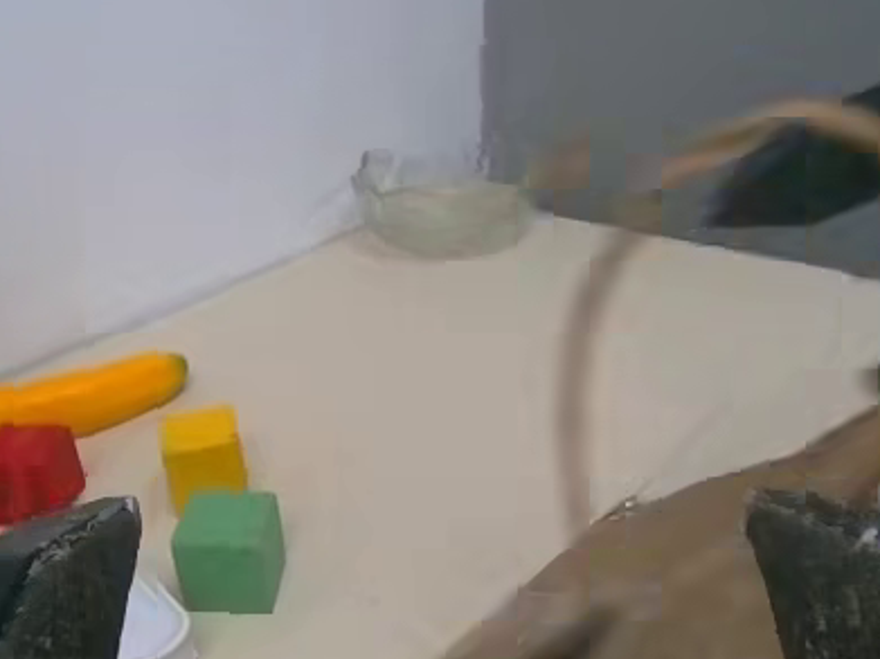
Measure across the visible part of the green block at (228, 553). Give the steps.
Real size ≈ 5.4 cm
Opposite edges: (228, 493), (228, 612)
Apparent size = 612 − 493 = 119 px
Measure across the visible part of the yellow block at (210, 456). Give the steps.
Real size ≈ 4.0 cm
Opposite edges: (164, 466), (241, 451)
Apparent size = √((241 − 164)² + (466 − 451)²) = 78 px
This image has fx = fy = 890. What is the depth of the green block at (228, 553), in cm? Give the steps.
Depth = focal length × real size / apparent size = 890 × 5.4 / 119 = 40.4 cm
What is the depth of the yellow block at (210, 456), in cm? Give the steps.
Depth = focal length × real size / apparent size = 890 × 4.0 / 78 = 45.6 cm
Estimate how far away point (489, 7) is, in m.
0.87
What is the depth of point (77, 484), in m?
0.50
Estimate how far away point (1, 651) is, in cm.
6.7
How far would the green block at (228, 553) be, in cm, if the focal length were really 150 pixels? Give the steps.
Depth = focal length × real size / apparent size = 150 × 5.4 / 119 = 6.8 cm
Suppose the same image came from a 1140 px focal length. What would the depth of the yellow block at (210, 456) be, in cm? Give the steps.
Depth = focal length × real size / apparent size = 1140 × 4.0 / 78 = 58.5 cm
